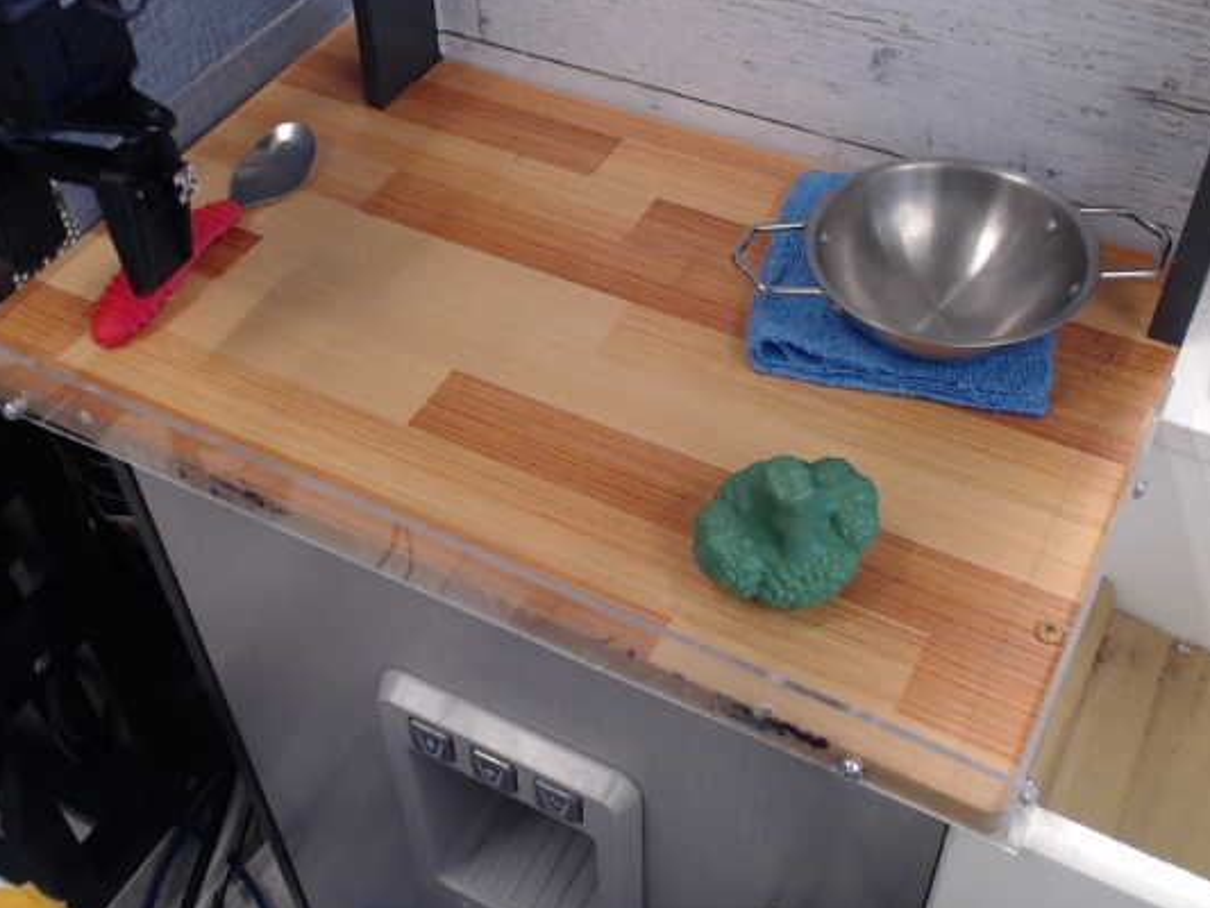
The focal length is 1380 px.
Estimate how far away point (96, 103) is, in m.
0.438
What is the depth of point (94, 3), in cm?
44.0
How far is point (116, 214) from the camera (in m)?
0.442
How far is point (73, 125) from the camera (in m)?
0.431
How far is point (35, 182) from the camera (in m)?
0.486
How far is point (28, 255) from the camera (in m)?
0.491
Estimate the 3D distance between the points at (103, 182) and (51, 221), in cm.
7.5
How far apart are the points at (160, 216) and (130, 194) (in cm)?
2.8
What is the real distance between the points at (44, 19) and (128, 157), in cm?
4.7
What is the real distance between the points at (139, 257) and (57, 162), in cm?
4.1
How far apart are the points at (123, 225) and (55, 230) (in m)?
0.072
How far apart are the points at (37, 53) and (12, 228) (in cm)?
8.2
